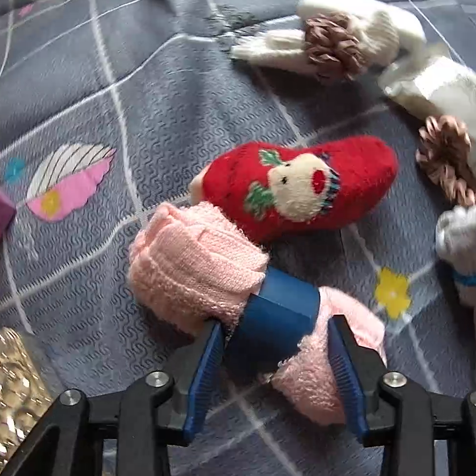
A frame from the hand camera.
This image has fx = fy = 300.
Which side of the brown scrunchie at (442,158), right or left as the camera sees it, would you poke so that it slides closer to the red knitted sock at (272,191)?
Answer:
Right.
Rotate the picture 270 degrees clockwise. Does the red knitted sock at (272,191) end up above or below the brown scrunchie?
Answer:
Below.
